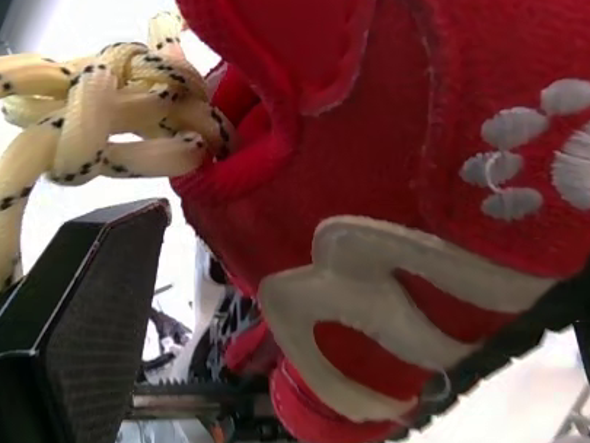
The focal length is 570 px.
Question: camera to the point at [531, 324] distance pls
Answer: 3.1 in

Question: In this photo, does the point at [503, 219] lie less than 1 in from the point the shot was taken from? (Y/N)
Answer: N

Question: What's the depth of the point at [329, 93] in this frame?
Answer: 2.8 in

